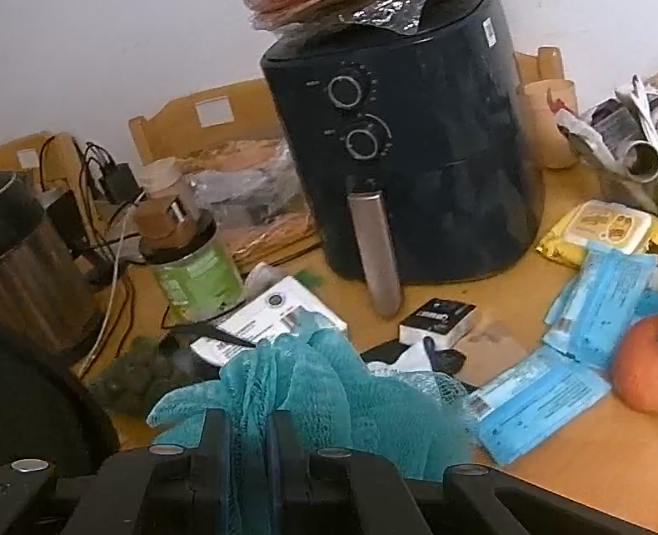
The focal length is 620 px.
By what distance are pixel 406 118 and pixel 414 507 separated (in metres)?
0.49

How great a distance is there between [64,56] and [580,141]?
101.2 centimetres

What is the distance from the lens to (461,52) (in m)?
0.52

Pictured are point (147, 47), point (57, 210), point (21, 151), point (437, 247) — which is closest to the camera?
point (437, 247)

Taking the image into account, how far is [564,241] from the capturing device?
0.61 m

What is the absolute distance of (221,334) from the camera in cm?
59.9

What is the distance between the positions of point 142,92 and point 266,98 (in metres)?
0.28

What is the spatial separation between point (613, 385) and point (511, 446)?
10.8cm

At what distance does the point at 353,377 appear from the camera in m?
0.15

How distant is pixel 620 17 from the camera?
0.73m

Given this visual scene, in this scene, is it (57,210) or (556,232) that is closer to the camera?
(556,232)

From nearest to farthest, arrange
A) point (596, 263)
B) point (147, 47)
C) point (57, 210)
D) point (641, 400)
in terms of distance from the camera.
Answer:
point (641, 400) < point (596, 263) < point (57, 210) < point (147, 47)

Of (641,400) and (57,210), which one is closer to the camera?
(641,400)

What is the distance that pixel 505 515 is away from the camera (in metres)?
0.08

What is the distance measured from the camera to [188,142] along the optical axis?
110.6cm

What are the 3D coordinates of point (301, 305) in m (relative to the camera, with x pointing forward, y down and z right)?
(0.601, 0.036, -0.027)

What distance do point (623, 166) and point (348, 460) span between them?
538mm

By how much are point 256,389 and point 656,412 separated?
0.41 meters

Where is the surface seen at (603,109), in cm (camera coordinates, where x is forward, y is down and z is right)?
(64.3, -17.5, 31.4)

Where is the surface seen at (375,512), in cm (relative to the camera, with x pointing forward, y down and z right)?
(8.2, 3.4, 0.7)

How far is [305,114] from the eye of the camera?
1.916 ft

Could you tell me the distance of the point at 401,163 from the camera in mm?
569

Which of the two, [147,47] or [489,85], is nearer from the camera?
[489,85]
